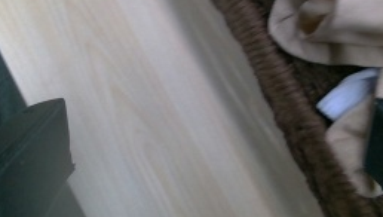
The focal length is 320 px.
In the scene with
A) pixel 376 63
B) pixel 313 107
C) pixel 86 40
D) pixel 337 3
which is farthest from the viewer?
pixel 86 40

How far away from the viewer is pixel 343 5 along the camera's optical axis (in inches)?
6.81

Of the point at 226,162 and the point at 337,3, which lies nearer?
the point at 337,3

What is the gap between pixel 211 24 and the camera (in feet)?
0.82

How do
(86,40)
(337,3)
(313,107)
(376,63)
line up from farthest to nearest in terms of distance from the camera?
(86,40) → (313,107) → (376,63) → (337,3)

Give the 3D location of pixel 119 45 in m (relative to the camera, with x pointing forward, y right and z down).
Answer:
(0.258, -0.058, -0.051)

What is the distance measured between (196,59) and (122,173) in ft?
0.36

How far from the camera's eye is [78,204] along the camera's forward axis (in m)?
0.29

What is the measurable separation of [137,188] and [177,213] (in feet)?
0.12

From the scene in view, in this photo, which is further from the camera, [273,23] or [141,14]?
[141,14]

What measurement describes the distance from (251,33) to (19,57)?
212 mm

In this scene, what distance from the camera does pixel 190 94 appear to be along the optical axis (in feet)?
0.84

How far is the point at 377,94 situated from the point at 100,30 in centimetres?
21.0

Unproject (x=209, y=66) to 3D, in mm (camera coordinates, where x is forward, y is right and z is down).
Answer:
(252, 14, -33)

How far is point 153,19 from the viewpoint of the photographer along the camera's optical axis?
255 mm

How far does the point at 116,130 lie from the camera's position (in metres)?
0.26

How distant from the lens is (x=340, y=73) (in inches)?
9.22

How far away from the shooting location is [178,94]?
0.26 m

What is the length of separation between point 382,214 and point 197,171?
13.7cm

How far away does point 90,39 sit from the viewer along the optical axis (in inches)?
10.25

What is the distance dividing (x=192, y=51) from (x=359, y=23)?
11.9 centimetres

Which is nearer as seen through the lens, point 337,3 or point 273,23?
point 337,3

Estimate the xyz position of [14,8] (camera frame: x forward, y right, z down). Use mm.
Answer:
(265, -150, -85)
